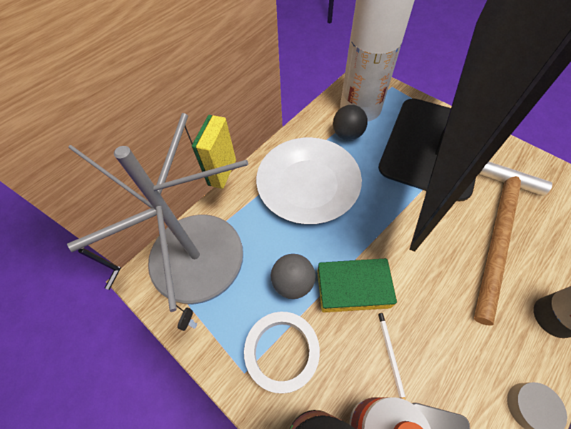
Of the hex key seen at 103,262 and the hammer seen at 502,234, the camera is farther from the hammer.
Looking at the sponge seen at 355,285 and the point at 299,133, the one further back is the point at 299,133.
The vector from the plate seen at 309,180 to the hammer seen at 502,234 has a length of 32.8 cm.
